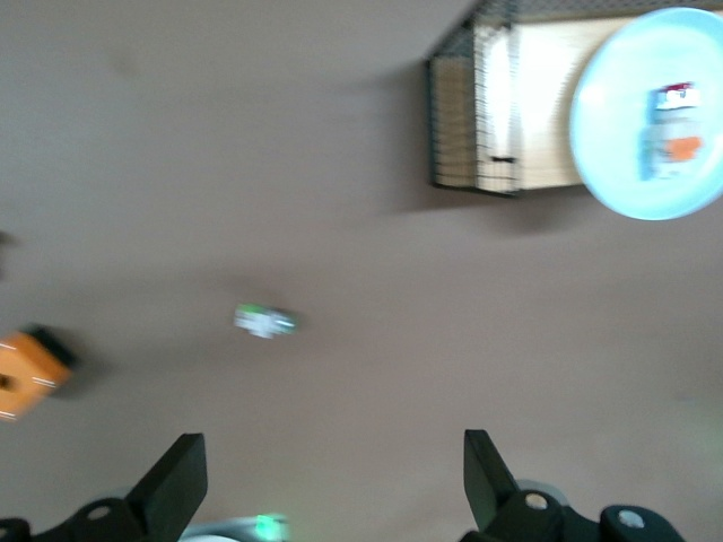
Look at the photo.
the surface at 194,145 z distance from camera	52.9 cm
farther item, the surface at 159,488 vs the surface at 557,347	the surface at 557,347
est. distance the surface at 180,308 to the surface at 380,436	33.9 cm
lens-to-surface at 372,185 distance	56.3 cm
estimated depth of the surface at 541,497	10.4 cm
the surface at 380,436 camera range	65.0 cm
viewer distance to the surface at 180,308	57.5 cm
